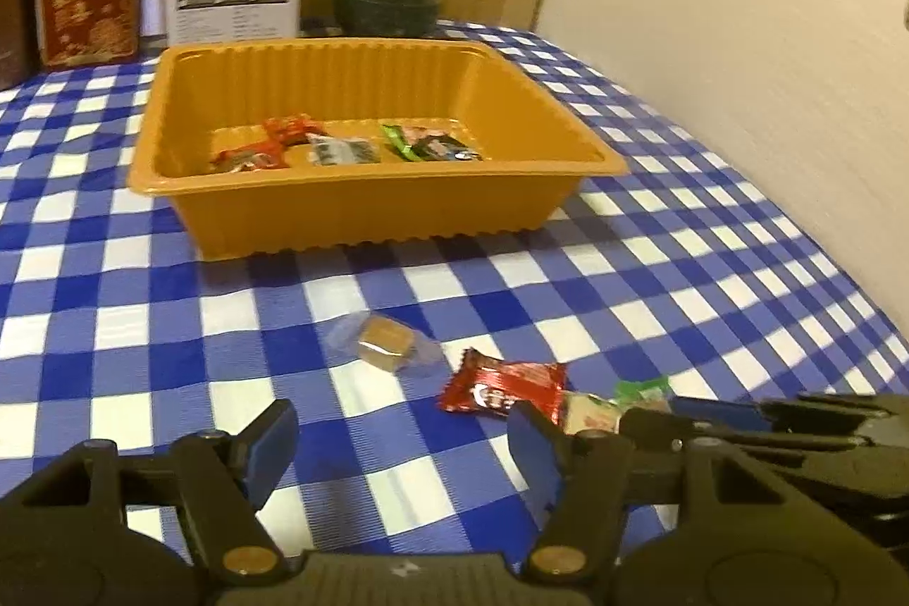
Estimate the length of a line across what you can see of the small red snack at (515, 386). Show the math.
Actual size ≈ 5.2 cm
Opposite edges: (451, 378), (563, 393)
Size in the image = sqrt((563 - 451)^2 + (393 - 378)^2) = 113 px
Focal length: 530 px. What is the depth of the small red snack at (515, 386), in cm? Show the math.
Distance = focal length * actual size / size in the image = 530 * 5.2 / 113 = 24.4 cm
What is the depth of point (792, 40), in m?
0.388
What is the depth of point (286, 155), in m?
0.367
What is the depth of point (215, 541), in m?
0.063
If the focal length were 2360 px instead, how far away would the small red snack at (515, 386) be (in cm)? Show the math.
Distance = focal length * actual size / size in the image = 2360 * 5.2 / 113 = 108.6 cm
